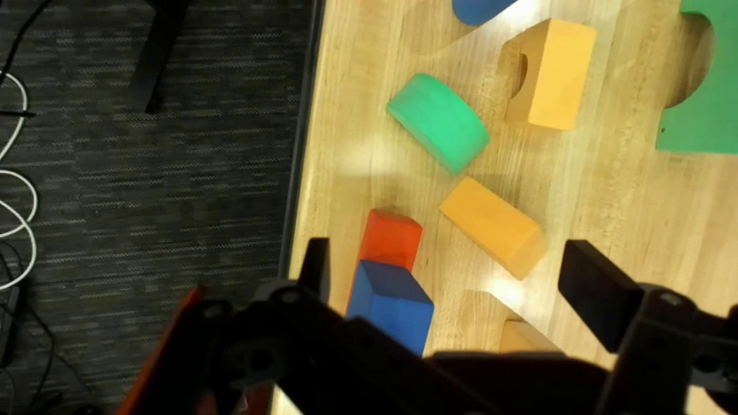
Moving the yellow-orange block at 523,339 horizontally to reach the blue cube at 390,300: right or left?
Answer:
left
With the blue cube at 390,300 as the goal, is the required motion of the orange block at 503,231 to the left or to the right in the image?
Answer:
left
Ignoring left and right, is the blue cube at 390,300 up or down from the orange block at 503,231 in the picture?
Answer:
down
Looking at this image, is the orange block at 503,231 narrow enough for a gripper whose fingers open to 2 centimetres?
Answer:
Nope
Direction in the image for moving the yellow-orange block at 523,339 to the orange block at 503,231? Answer up or down.
Answer:
up
